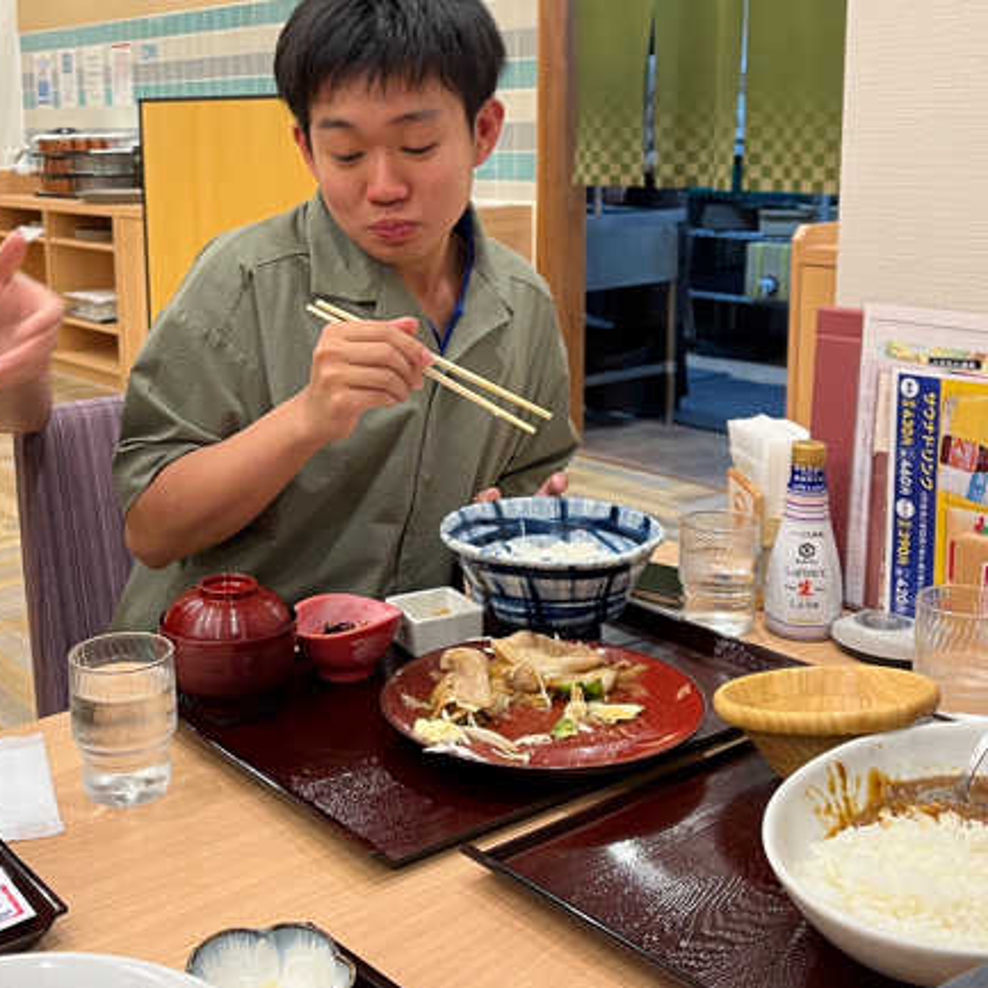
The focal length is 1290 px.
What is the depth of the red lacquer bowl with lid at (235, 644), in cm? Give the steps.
Opposite edges: (159, 630), (294, 630)
Real size ≈ 12.5 cm
Apparent size = 294 - 159 = 135 px
Depth = focal length × real size / apparent size = 1290 × 12.5 / 135 = 119.4 cm
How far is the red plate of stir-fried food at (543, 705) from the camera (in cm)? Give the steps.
Opposite edges: (386, 683), (700, 727)
Real size ≈ 28.4 cm
Apparent size = √((700 - 386)² + (727 - 683)²) = 317 px
Depth = focal length × real size / apparent size = 1290 × 28.4 / 317 = 115.6 cm
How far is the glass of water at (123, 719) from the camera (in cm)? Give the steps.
Opposite edges: (122, 631), (122, 806)
Real size ≈ 14.4 cm
Apparent size = 806 - 631 = 175 px
Depth = focal length × real size / apparent size = 1290 × 14.4 / 175 = 106.1 cm
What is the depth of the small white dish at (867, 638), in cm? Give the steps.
Opposite edges: (829, 630), (915, 643)
Real size ≈ 9.4 cm
Apparent size = √((915 - 829)² + (643 - 630)²) = 87 px
Depth = focal length × real size / apparent size = 1290 × 9.4 / 87 = 139.4 cm
